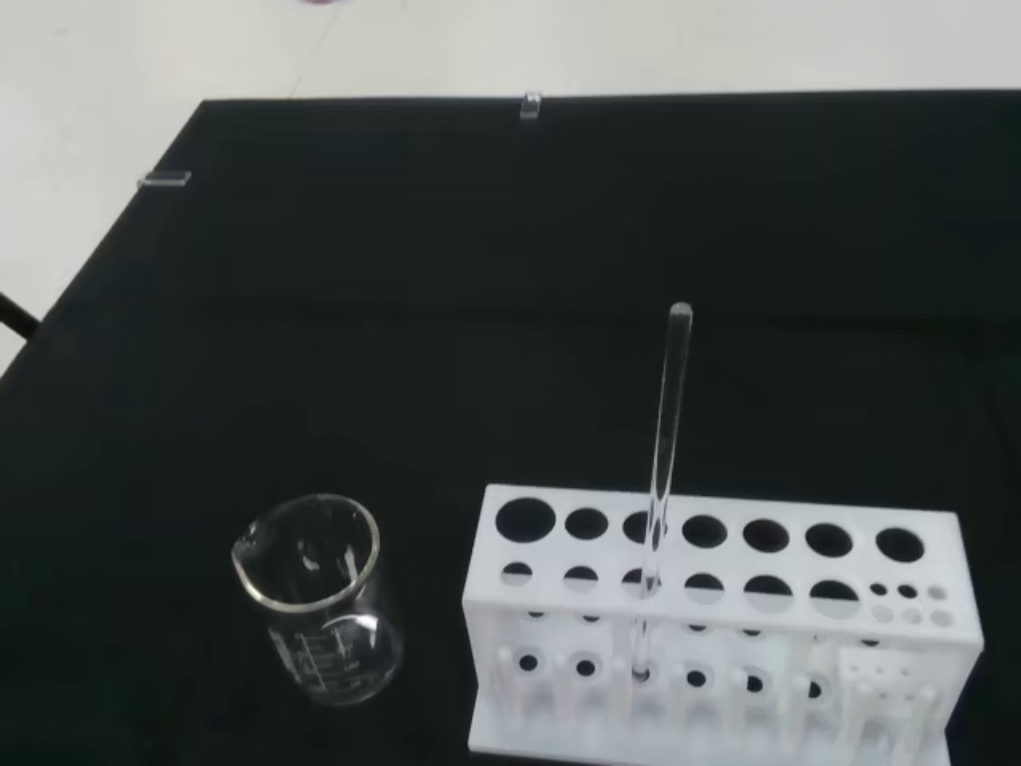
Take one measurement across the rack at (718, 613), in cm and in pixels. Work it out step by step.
Real size ≈ 22.6 cm
Opposite edges: (467, 619), (981, 647)
Size in pixels = √((981 − 467)² + (647 − 619)²) = 515 px
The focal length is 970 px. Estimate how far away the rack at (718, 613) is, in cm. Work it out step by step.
Distance from the camera = focal length × real size ÷ size in pixels = 970 × 22.6 ÷ 515 = 42.6 cm
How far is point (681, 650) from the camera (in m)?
0.516
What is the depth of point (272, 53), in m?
2.660
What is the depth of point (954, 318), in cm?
69.3
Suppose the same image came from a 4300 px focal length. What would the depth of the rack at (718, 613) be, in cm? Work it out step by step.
Distance from the camera = focal length × real size ÷ size in pixels = 4300 × 22.6 ÷ 515 = 188.7 cm
